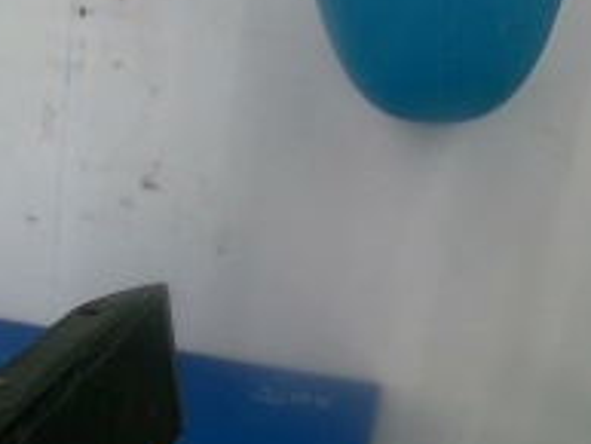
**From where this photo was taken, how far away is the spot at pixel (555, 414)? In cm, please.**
It's about 29 centimeters away.

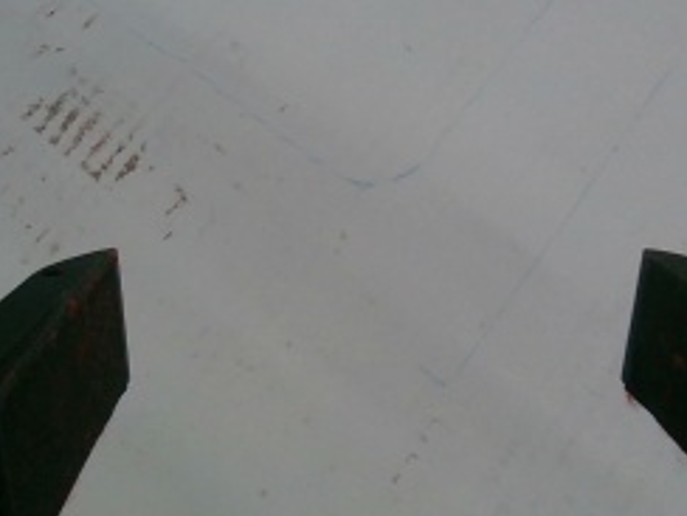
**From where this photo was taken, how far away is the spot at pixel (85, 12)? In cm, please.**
It's about 33 centimeters away.

